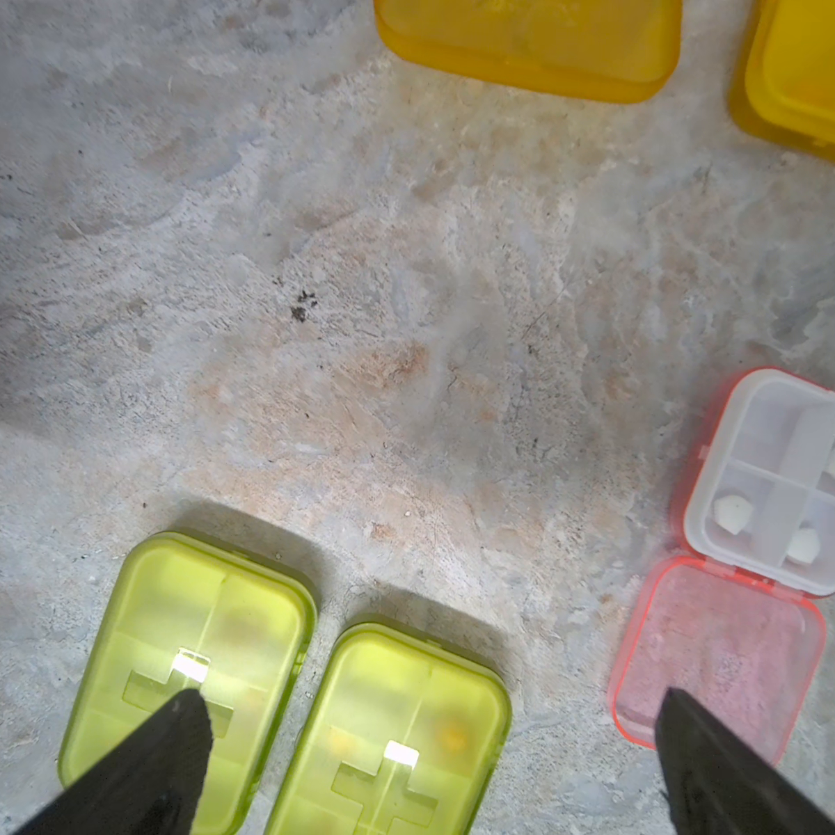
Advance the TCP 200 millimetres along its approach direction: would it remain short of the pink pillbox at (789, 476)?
No

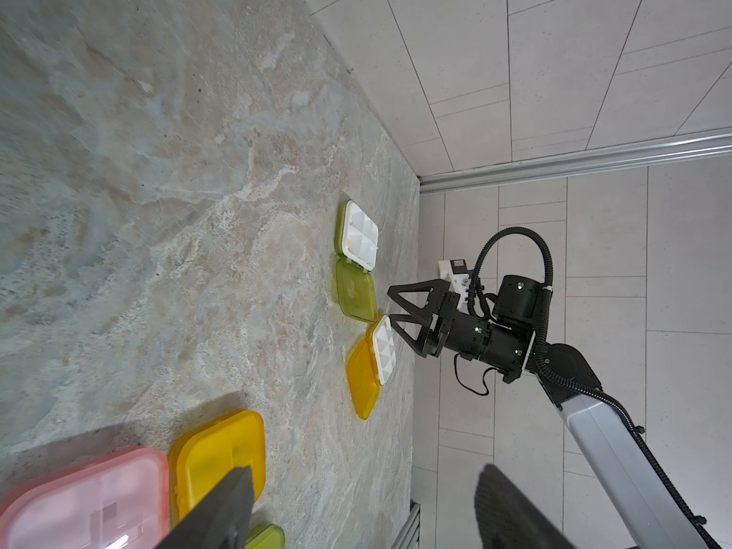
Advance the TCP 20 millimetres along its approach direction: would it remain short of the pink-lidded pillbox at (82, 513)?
Yes

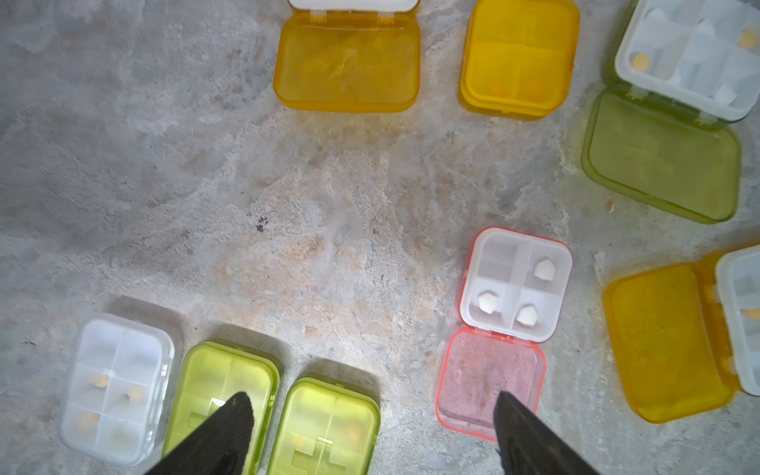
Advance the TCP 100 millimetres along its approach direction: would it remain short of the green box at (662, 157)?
Yes

